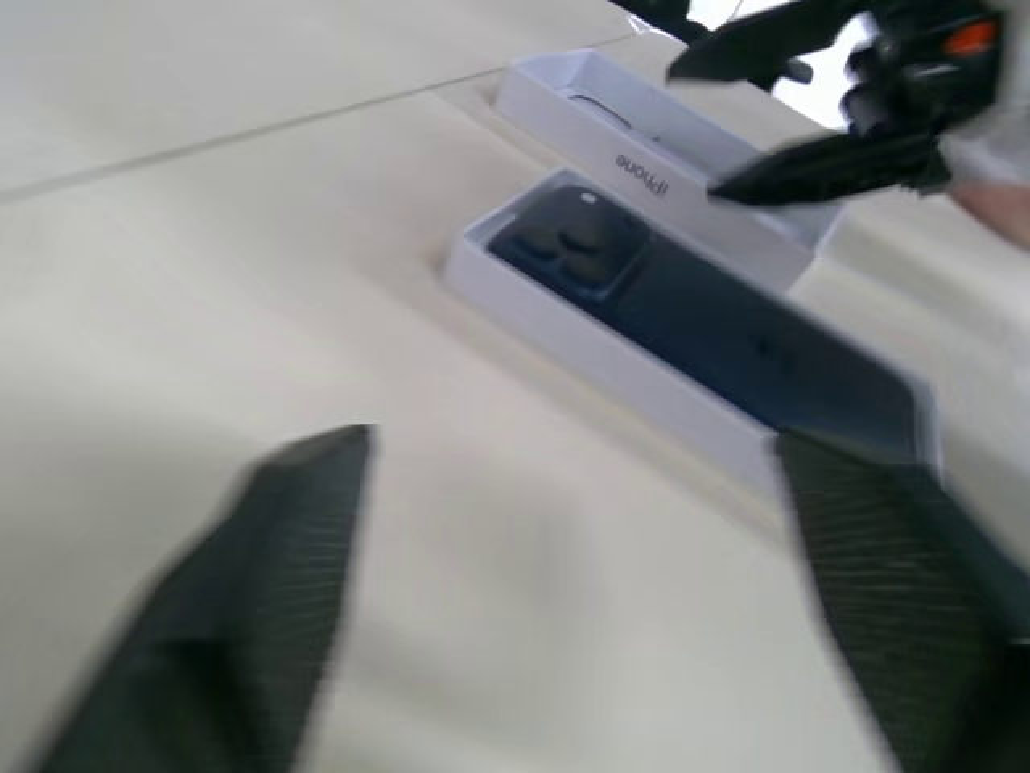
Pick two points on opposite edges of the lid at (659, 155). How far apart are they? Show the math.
Actual span ~ 17.1 cm
Endpoints: (514, 64), (815, 253)
Span in the image = sqrt((815 - 514)**2 + (253 - 64)**2) = 355 px
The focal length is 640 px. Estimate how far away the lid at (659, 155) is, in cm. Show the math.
Depth = focal length * actual span / span in the image = 640 * 17.1 / 355 = 30.8 cm
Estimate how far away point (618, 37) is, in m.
0.530
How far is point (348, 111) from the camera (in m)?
0.271
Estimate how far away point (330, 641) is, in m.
0.080
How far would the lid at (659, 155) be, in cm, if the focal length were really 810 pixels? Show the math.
Depth = focal length * actual span / span in the image = 810 * 17.1 / 355 = 39.0 cm
